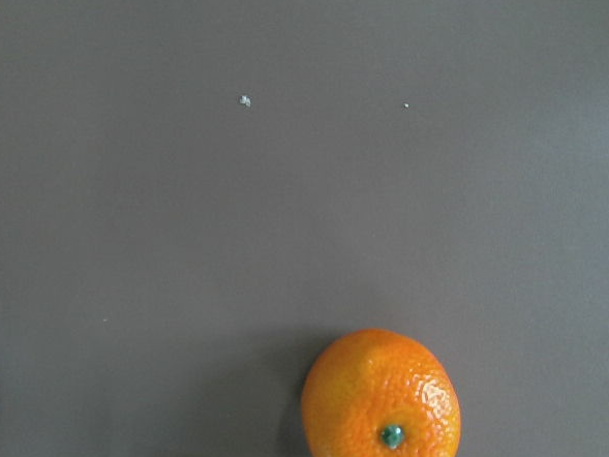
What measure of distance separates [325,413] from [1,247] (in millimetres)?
189

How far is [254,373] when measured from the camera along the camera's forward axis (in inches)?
9.94

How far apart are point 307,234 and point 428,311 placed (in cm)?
7.6

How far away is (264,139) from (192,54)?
0.058 m

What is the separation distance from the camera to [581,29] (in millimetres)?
249

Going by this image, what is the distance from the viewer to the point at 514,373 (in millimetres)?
252

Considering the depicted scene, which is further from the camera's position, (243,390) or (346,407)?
(243,390)

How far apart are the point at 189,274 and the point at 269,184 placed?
6.3 centimetres

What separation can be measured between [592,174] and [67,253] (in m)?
0.279

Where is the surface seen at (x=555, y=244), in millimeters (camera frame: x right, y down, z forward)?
(132, 8, 251)

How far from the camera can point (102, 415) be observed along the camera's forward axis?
0.253 metres

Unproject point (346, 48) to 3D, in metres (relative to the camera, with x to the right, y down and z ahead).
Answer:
(0.022, -0.094, 0.250)

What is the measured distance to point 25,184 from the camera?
0.825 ft

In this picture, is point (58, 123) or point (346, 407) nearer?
point (346, 407)

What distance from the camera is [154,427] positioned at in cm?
25.3

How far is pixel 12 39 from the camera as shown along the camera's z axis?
250 mm

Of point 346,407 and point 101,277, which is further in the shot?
point 101,277

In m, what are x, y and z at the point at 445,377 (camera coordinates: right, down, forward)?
(0.062, 0.066, 0.211)

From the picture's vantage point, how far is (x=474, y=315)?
0.252 metres

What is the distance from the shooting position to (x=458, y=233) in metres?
0.251

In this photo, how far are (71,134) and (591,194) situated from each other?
27.5 centimetres
